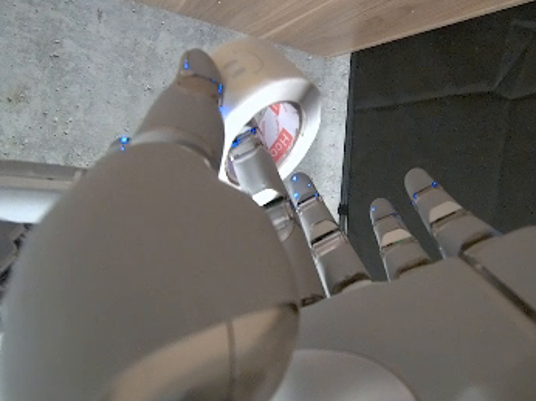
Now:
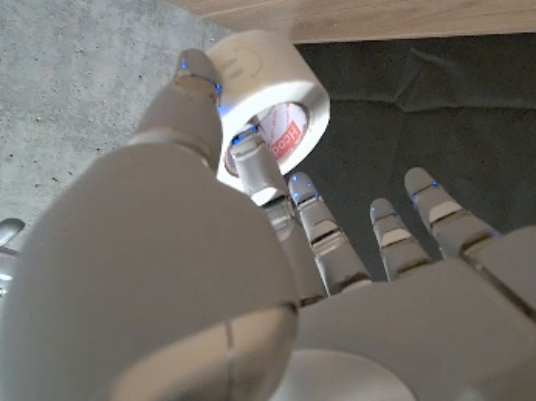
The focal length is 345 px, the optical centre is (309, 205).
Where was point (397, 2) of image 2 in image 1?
out of view
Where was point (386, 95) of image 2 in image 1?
[481, 83]
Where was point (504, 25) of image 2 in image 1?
out of view
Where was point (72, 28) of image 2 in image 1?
[139, 67]
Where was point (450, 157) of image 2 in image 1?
out of view
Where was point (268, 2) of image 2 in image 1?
out of view
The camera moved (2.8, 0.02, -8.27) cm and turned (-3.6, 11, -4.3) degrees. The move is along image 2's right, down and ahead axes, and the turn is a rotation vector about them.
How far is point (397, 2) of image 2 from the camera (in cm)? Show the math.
Same point in image 1: out of view, so can't triangulate
Estimated depth ≈ 44.2 cm
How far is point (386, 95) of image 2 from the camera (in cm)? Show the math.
Same point in image 1: (481, 83)
Lens distortion: small, but non-square pixels can throw off triangulation
Estimated depth ≈ 62.0 cm
